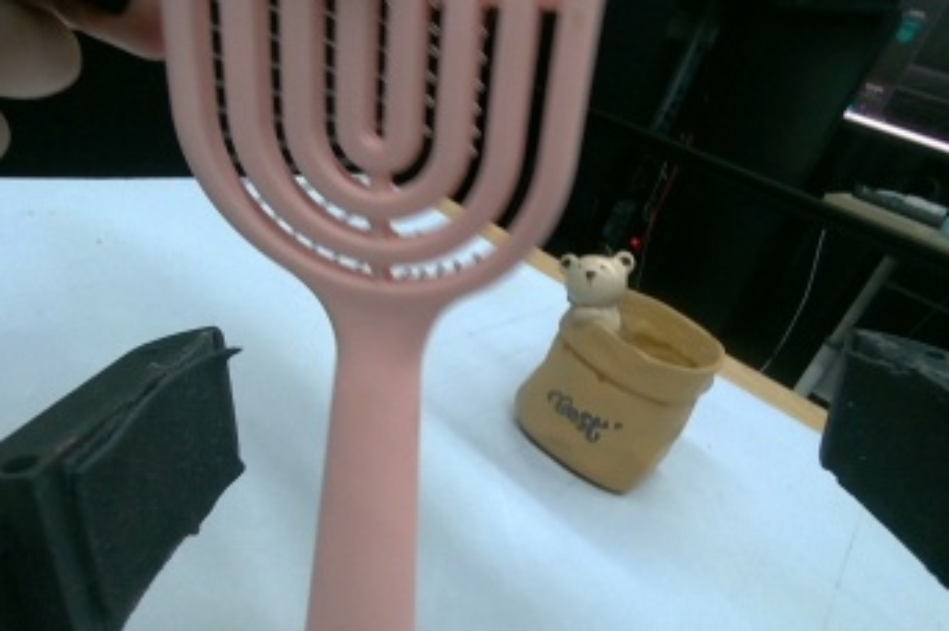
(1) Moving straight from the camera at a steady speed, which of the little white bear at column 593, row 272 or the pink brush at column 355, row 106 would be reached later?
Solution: the little white bear
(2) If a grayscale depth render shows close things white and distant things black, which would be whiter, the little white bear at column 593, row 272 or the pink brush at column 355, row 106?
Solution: the pink brush
